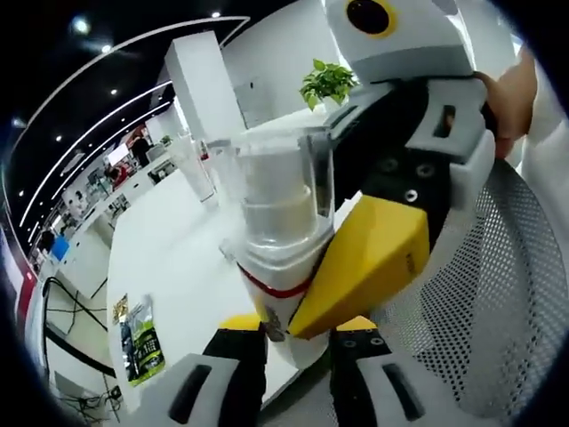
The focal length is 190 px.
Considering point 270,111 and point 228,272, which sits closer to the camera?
point 228,272

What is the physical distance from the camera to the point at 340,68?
0.803 m

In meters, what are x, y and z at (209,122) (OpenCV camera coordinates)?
(-1.253, -1.531, 2.299)

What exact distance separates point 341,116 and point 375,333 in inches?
4.52

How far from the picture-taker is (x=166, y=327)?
0.207 metres

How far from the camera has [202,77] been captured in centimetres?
187.9

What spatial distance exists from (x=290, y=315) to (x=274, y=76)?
3387 millimetres

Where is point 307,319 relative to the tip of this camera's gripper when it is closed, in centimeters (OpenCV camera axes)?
(0.6, -2.5, -7.8)

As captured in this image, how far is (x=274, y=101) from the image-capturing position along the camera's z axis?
2723 mm

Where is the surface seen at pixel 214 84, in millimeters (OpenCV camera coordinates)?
(-1195, -2140, 2071)

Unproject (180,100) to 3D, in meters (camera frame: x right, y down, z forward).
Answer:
(-1.786, -1.983, 2.089)

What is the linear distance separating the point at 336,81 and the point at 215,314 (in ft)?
3.831

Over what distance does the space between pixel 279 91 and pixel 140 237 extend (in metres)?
3.066

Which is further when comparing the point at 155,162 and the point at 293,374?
the point at 155,162

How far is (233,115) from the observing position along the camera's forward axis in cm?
254.3

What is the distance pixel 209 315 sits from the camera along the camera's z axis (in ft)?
0.712

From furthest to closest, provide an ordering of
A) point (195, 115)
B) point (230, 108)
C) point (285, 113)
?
point (285, 113) → point (230, 108) → point (195, 115)

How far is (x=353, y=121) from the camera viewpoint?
80 millimetres

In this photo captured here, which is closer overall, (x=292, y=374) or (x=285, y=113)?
(x=292, y=374)

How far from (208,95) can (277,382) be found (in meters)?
3.120

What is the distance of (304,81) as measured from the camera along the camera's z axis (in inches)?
37.70

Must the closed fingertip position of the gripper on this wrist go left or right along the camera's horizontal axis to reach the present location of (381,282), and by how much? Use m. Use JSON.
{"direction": "right", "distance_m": 0.025}

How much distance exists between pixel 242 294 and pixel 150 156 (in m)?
4.086

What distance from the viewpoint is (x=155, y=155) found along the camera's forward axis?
2.887 metres

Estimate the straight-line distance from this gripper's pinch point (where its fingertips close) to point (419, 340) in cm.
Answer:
14.6

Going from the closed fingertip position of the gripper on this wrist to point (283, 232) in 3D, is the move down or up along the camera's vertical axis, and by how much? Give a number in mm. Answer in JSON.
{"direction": "up", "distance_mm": 48}

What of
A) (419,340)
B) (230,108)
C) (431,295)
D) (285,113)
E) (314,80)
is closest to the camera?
(419,340)
